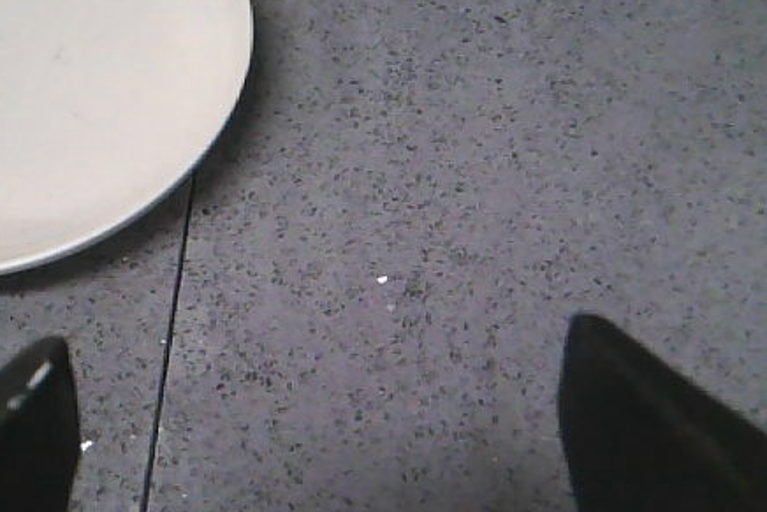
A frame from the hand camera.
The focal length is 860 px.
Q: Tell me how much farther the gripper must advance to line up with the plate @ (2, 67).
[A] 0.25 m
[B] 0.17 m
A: [A] 0.25 m
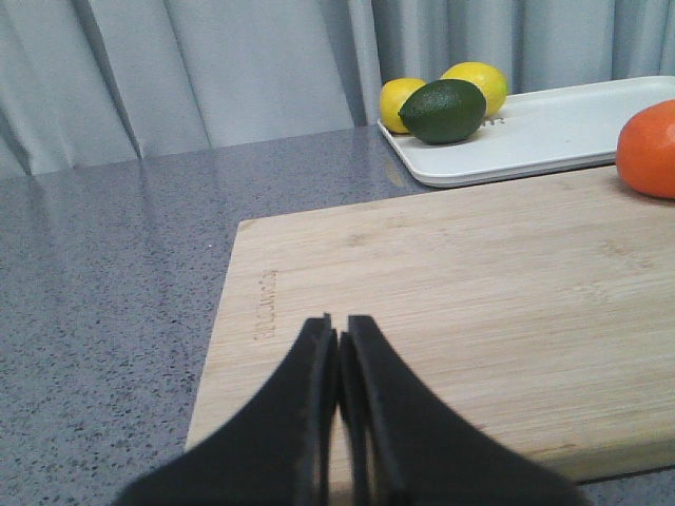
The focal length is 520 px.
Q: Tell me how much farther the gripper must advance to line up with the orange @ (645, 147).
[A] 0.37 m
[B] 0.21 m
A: [B] 0.21 m
